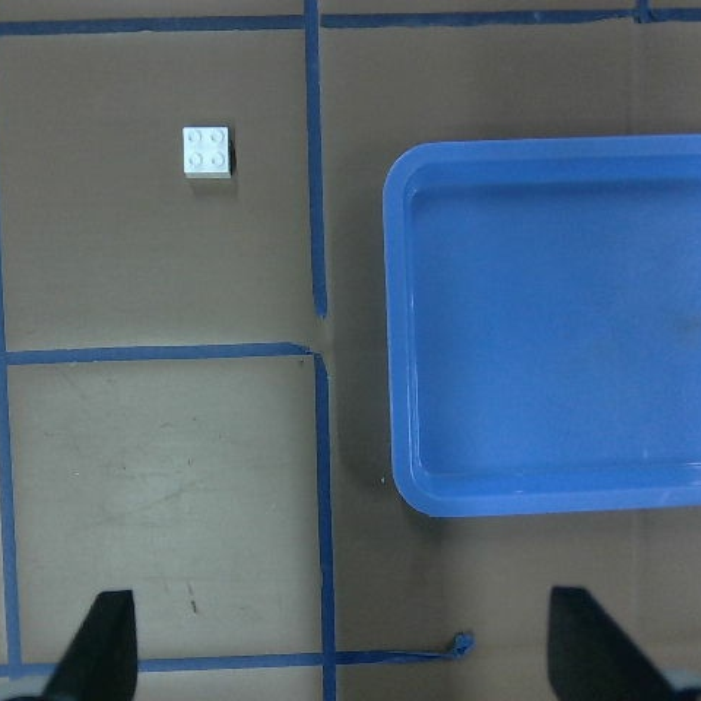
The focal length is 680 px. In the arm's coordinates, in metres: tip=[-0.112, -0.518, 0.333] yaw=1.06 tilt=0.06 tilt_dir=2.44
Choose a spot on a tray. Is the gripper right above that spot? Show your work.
Tray: at (573, 276)
Going straight down, the gripper lands at: (305, 408)
Offset right in the picture: about 0.198 m
Offset up in the picture: about 0.096 m
Picture right, in the arm's axes = (cos(yaw), sin(yaw)) = (cos(1.06), sin(1.06)) = (0.489, 0.872)
Picture up, in the arm's axes = (-sin(yaw), cos(yaw)) = (-0.872, 0.489)
Move = offset right * picture right + offset up * picture up = 0.198 * (0.489, 0.872) + 0.096 * (-0.872, 0.489) = (0.013, 0.220) m
Goal = tip + move = (-0.112, -0.518) + (0.013, 0.220) = (-0.099, -0.298) m
Distance to move = sqrt(0.013^2 + 0.220^2) = 0.220 m
Lined up (within 0.02 m)? 0.220 >= 0.02, so no
